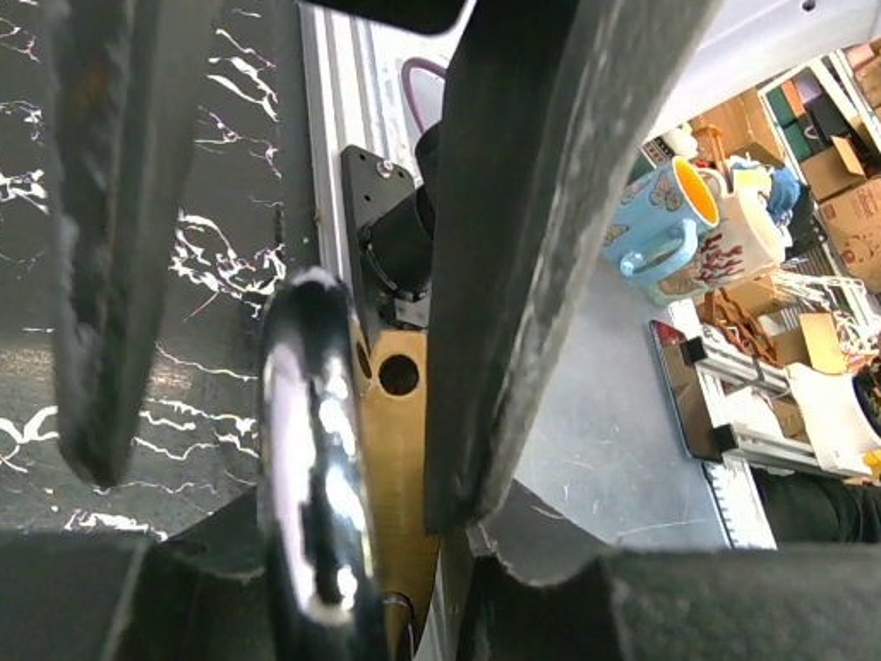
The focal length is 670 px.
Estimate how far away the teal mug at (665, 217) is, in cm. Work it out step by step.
Real size ≈ 12.8 cm
Opposite edges: (617, 266), (703, 180)
Apparent size = √((703 − 617)² + (266 − 180)²) = 122 px
Depth = focal length × real size / apparent size = 670 × 12.8 / 122 = 70.3 cm
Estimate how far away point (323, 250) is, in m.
0.47
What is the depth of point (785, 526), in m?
0.96
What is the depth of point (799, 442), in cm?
87.7
